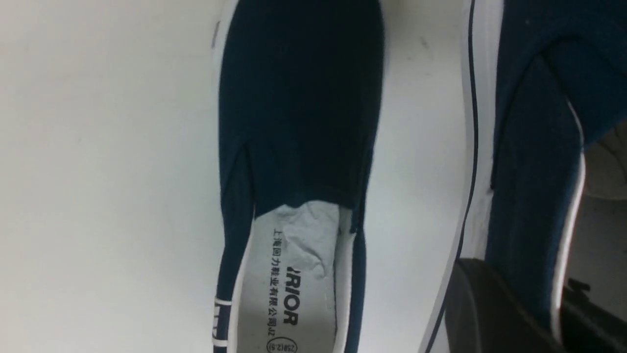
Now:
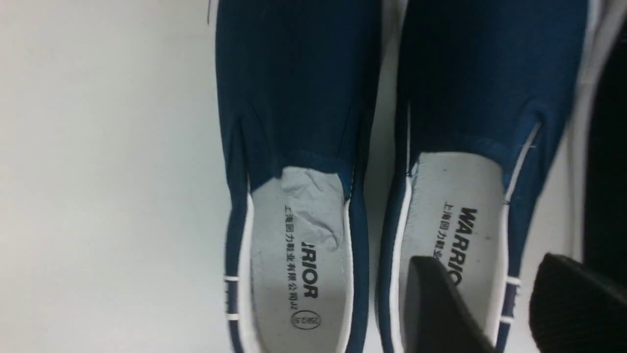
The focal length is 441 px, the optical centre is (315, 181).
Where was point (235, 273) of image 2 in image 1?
[229, 298]
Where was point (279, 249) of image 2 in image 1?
[264, 272]
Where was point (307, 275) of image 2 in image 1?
[289, 301]
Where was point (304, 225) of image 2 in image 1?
[295, 251]
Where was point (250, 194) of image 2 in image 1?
[253, 218]
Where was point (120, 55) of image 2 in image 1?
[110, 54]
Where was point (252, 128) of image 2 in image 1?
[263, 152]
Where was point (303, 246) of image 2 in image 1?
[289, 271]
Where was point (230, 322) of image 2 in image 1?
[216, 348]
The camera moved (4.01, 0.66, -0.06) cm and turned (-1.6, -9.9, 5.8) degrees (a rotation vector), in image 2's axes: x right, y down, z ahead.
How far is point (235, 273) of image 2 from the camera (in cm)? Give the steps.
Match in image 1: (229, 298)
Lens distortion: small
Without the rotation = (229, 298) rotated by (1.6, 9.9, -5.8) degrees = (318, 287)
Shift in x = 318 - 235 = 83 px
Pixels from centre = 318 - 315 = 3 px
Depth = (focal length · move right - pixels from centre · move ahead) / shift = (441 · 4.01 - 3 · (-0.06)) / 83 = (1768.41 - (-0.18)) / 83 = 1768.59 / 83 = 21.3 cm
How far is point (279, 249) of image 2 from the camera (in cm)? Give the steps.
Match in image 1: (264, 272)
Lens distortion: small
Without the rotation = (264, 272) rotated by (1.6, 9.9, -5.8) degrees = (349, 260)
Shift in x = 349 - 279 = 70 px
Pixels from centre = 349 - 315 = 34 px
Depth = (focal length · move right - pixels from centre · move ahead) / shift = (441 · 4.01 - 34 · (-0.06)) / 70 = (1768.41 - (-2.04)) / 70 = 1770.45 / 70 = 25.3 cm
